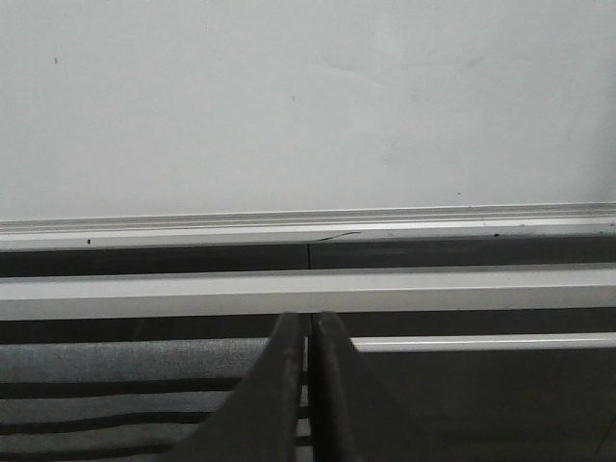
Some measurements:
Depth of the spot at pixel (37, 228) from the viewer (cm)? Digits only.
=> 26
For this image, determine the depth of the spot at pixel (472, 38). [cm] Digits only.
=> 20
Give the depth of the spot at pixel (369, 105) relative to the camera. [cm] Digits only.
=> 22
I need to know: is the spot at pixel (230, 169) over 46 centimetres from the camera?
=> no
